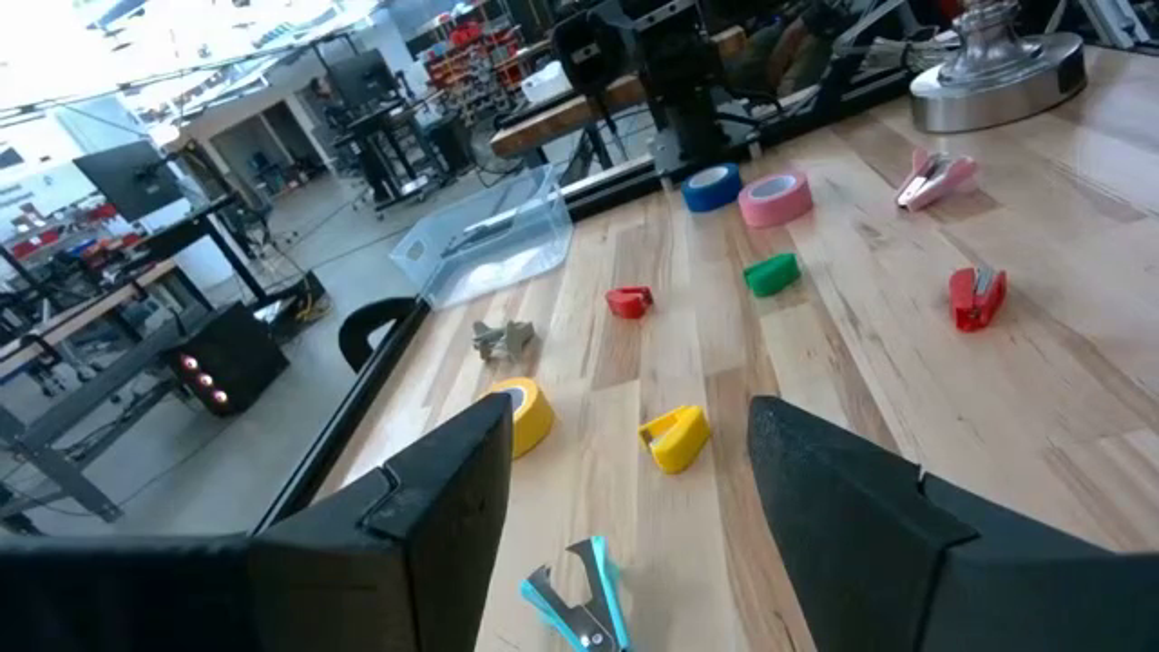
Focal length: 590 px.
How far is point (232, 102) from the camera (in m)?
4.57
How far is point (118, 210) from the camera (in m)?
3.40
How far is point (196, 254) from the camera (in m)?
3.88
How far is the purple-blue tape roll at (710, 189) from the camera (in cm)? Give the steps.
Actual size ≈ 5.8 cm
Edges: (686, 198), (739, 177)
Size in pixels = √((739 − 686)² + (198 − 177)²) = 57 px
Depth = focal length × actual size ÷ size in pixels = 590 × 5.8 ÷ 57 = 60.0 cm
